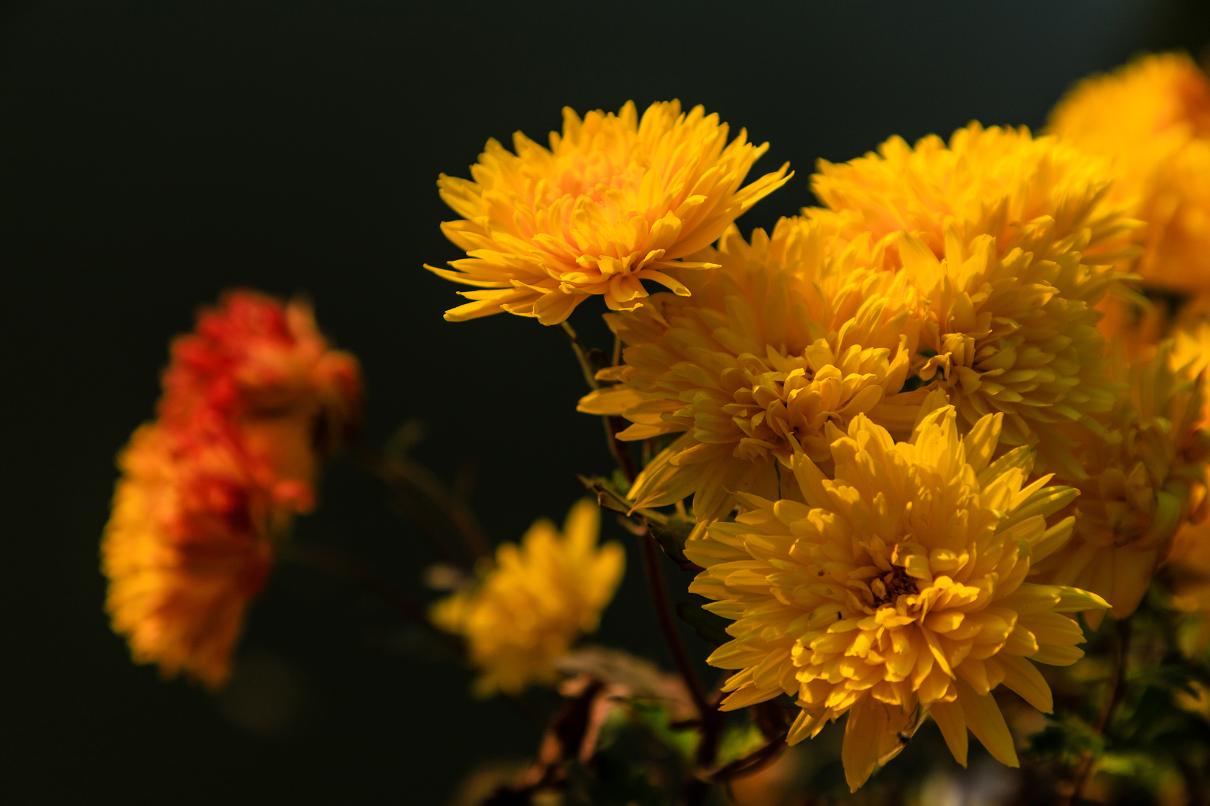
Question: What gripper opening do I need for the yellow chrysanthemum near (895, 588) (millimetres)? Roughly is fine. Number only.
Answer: 51

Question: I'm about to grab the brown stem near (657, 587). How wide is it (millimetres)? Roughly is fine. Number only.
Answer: 3

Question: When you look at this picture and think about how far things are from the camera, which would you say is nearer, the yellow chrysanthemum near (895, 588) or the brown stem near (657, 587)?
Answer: yellow chrysanthemum

